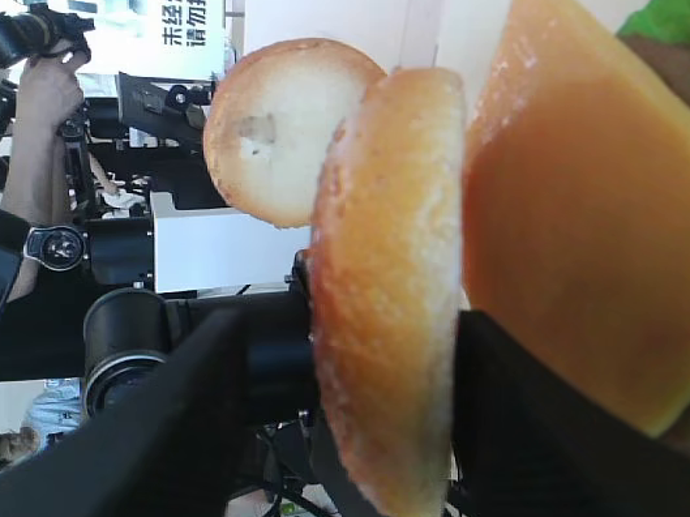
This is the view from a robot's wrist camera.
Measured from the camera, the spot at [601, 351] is 0.13 m away.
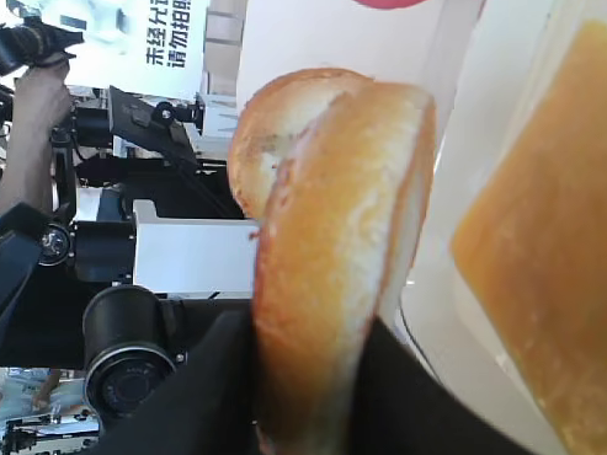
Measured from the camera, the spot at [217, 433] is 0.08 m away.
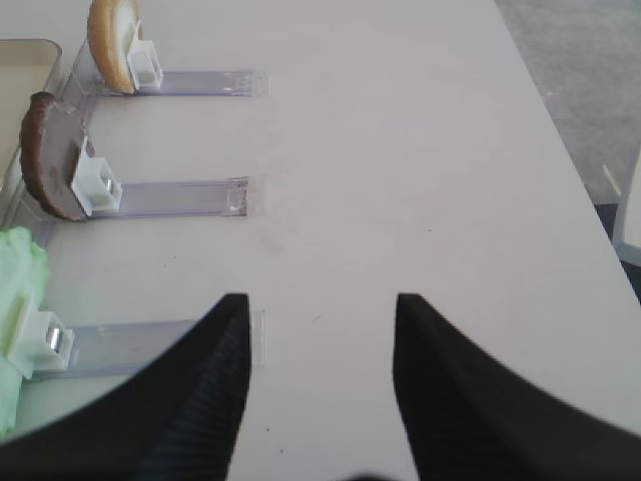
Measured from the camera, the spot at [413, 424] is 0.10 m away.
